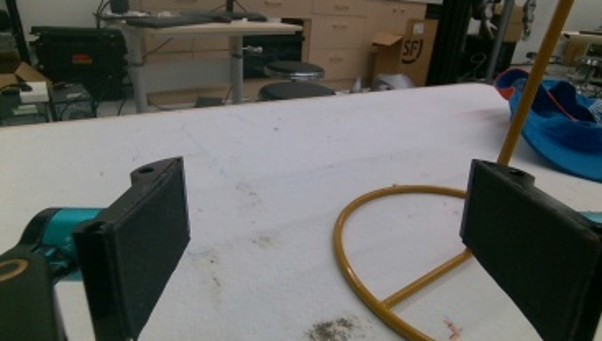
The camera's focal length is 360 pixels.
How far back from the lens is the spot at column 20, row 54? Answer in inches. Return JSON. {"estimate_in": 89.4}
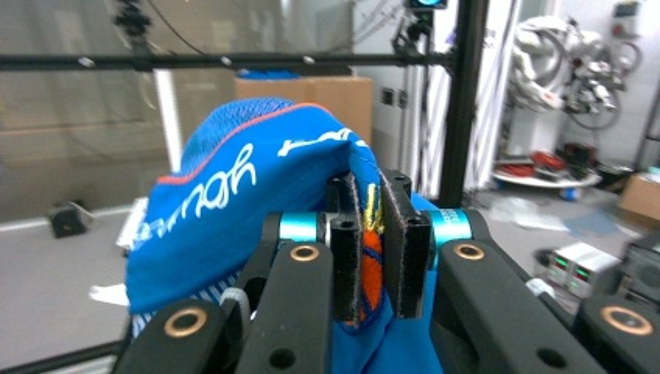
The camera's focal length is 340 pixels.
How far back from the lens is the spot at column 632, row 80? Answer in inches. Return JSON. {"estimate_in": 103.9}
